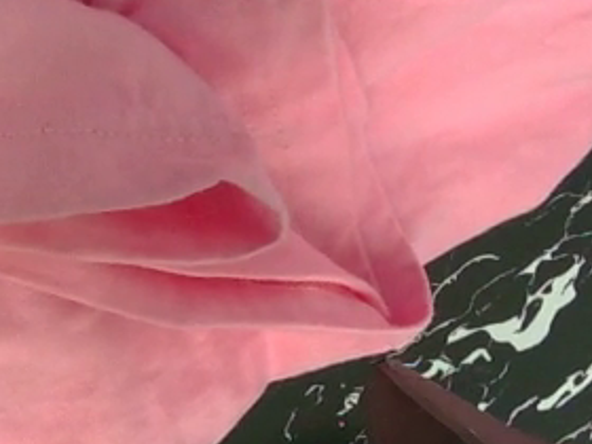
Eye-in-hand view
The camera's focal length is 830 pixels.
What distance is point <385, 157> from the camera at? Around 0.231 m.
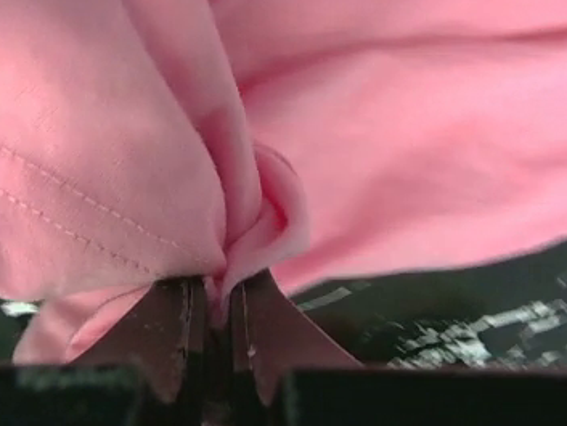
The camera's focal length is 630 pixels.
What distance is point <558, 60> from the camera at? Around 0.220 m.
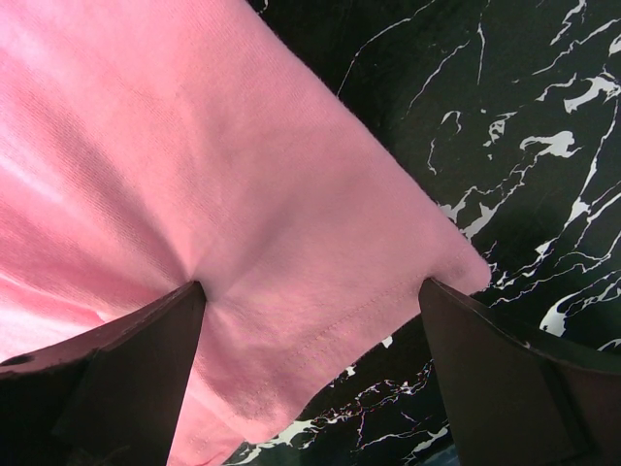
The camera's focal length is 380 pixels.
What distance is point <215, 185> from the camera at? Around 0.118 m.
